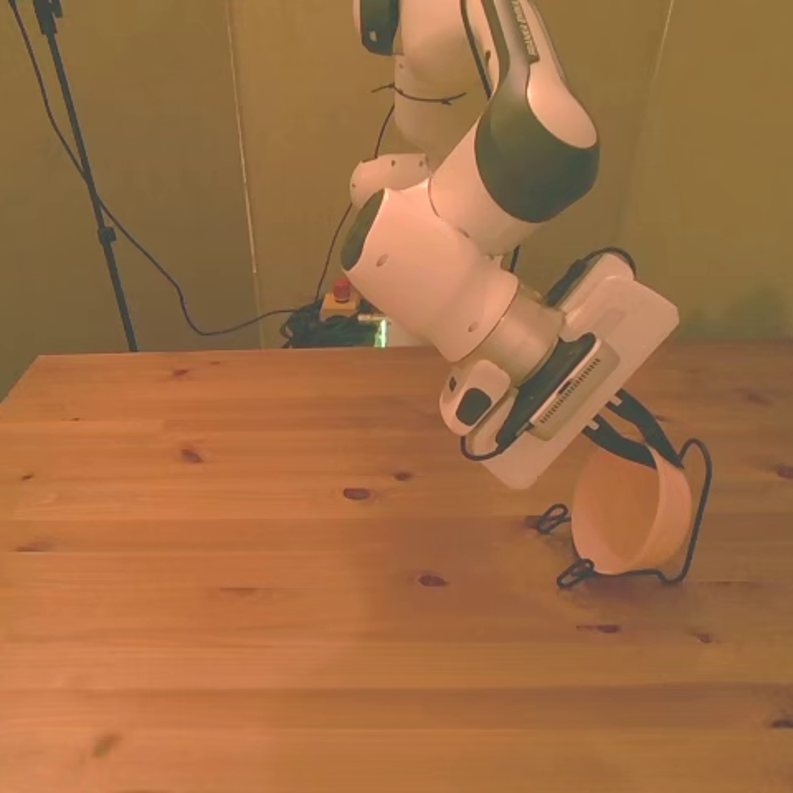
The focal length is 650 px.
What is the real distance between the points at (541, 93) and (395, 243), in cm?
15.0
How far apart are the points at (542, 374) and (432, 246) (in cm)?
13.6
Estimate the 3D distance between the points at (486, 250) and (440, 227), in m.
0.06
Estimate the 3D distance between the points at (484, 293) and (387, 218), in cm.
9.4
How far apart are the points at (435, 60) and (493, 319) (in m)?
0.29
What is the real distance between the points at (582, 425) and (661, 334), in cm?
9.4
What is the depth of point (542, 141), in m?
0.46
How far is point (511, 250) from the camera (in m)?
0.55
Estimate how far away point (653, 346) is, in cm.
52.3
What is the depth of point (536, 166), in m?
0.46
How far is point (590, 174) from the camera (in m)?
0.48
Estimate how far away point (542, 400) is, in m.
0.54
